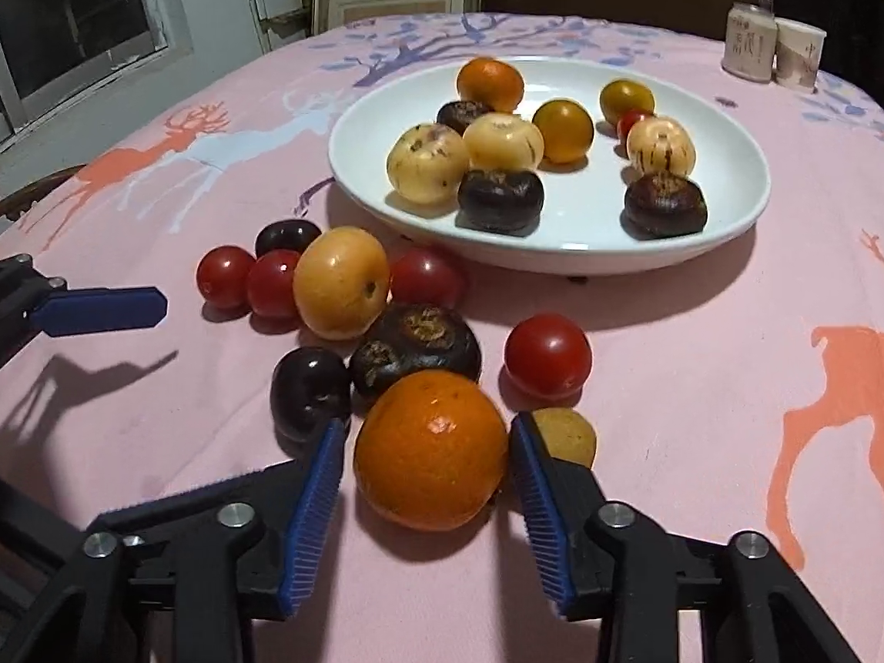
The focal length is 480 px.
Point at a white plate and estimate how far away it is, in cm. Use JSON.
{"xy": [585, 196], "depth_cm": 24.2}
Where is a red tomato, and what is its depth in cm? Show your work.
Location: (547, 353)
Endpoints: (510, 333), (585, 379)
Size in the image = sqrt((585 - 510)**2 + (379 - 333)**2) = 88 px
Actual size ~ 3.0 cm
Distance from the camera = focal length * actual size / size in the image = 480 * 3.0 / 88 = 16.4 cm
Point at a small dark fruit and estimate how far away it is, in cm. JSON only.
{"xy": [666, 203], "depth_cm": 19.7}
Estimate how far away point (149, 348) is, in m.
0.199
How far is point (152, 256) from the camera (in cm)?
25.3
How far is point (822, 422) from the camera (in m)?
0.133
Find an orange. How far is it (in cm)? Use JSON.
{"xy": [431, 443], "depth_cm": 11.3}
